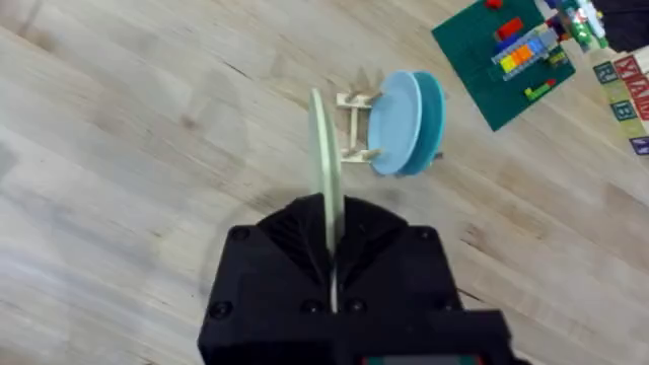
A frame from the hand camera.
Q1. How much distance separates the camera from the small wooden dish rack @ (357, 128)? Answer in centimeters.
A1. The small wooden dish rack @ (357, 128) sits about 46.0 centimeters away.

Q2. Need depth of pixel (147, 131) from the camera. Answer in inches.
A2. 16.5 inches.

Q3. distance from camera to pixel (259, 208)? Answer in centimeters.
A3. Roughly 43.8 centimeters from the viewpoint.

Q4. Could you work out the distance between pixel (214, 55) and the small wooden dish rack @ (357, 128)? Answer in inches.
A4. Just about 7.5 inches.

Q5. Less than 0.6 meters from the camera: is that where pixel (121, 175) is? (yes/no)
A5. yes

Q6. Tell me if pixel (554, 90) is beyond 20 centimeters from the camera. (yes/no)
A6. yes

